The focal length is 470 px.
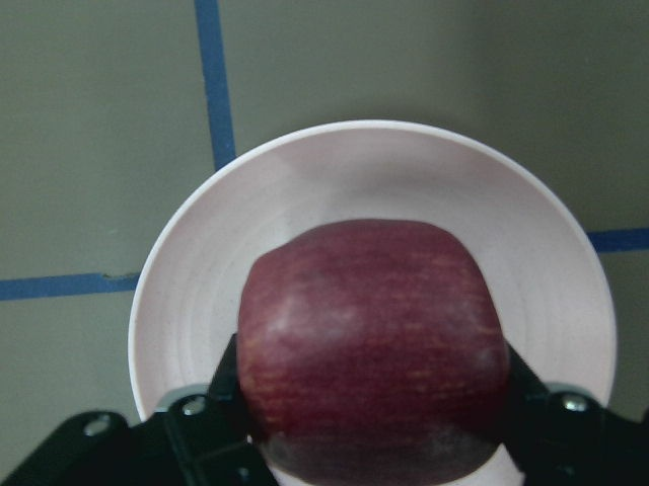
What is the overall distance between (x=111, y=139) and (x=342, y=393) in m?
0.161

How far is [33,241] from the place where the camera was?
0.719 ft

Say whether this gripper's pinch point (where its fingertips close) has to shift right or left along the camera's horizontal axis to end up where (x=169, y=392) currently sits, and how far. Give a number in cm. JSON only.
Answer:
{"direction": "left", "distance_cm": 5.0}

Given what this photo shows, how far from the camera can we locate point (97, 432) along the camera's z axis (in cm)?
9.7

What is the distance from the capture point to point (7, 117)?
0.209m

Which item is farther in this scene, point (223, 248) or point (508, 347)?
point (223, 248)

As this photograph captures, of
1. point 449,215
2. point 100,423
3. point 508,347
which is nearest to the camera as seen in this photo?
point 100,423

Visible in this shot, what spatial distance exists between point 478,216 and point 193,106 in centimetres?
13.0

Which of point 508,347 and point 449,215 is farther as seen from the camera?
point 449,215

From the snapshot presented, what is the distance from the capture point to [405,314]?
0.117m

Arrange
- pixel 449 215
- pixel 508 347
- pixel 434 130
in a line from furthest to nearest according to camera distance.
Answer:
pixel 449 215 > pixel 434 130 > pixel 508 347

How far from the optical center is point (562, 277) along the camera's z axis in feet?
0.638

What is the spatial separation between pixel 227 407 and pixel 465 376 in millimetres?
58

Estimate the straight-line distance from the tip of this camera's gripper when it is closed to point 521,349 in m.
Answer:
0.090

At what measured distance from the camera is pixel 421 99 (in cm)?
20.1

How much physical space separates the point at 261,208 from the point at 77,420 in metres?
0.113

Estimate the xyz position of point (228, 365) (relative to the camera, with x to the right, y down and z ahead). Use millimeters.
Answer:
(-29, 35, 133)

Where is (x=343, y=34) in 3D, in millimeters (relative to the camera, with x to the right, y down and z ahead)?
(4, -86, 198)

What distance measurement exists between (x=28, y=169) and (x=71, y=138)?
0.99 inches

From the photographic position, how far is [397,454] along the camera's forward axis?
0.117m

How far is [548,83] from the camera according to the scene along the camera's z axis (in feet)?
0.651

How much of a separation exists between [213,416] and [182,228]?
10.2cm

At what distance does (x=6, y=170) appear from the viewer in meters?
0.214

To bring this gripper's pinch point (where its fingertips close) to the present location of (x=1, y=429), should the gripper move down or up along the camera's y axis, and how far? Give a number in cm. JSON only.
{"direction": "down", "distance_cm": 5.7}

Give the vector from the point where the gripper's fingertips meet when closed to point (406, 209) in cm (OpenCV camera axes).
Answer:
(2.0, -5.2, 4.3)

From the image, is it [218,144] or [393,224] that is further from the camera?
[218,144]

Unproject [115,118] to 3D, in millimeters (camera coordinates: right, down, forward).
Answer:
(-95, -54, 208)
